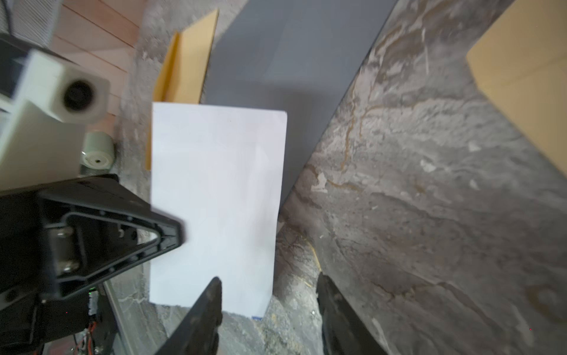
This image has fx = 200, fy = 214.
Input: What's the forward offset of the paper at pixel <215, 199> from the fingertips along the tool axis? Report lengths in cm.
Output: 3.5 centimetres
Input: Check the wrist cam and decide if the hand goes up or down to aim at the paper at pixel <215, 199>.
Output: up
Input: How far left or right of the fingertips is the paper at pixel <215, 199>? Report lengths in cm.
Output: left: 3.4 centimetres
